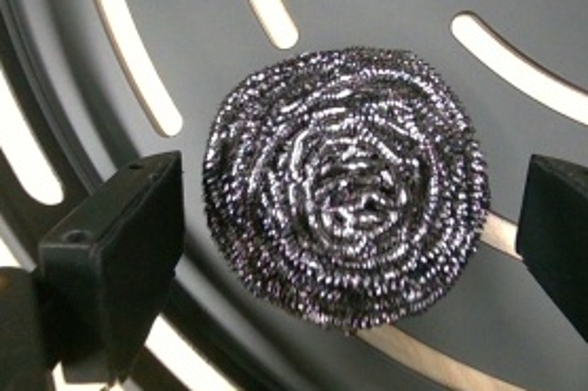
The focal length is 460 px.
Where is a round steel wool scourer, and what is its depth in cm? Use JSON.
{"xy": [347, 193], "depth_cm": 8.8}
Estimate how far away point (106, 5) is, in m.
0.131
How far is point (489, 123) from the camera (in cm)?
12.6
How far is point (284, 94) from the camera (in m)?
0.092
